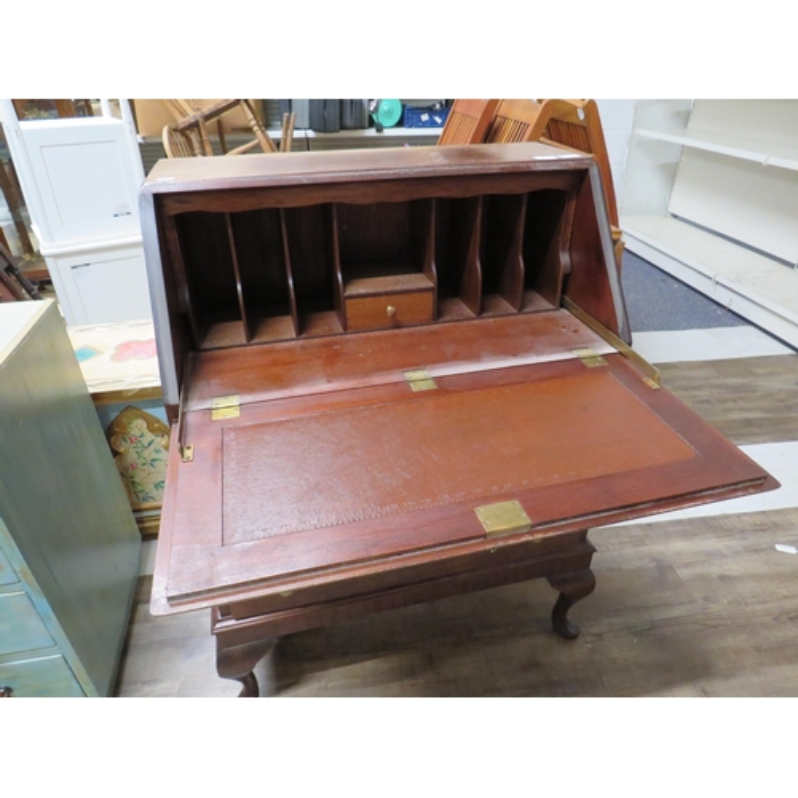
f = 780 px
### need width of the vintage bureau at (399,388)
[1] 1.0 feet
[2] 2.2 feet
2

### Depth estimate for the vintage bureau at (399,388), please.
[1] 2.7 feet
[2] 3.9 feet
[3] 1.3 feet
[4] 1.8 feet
2

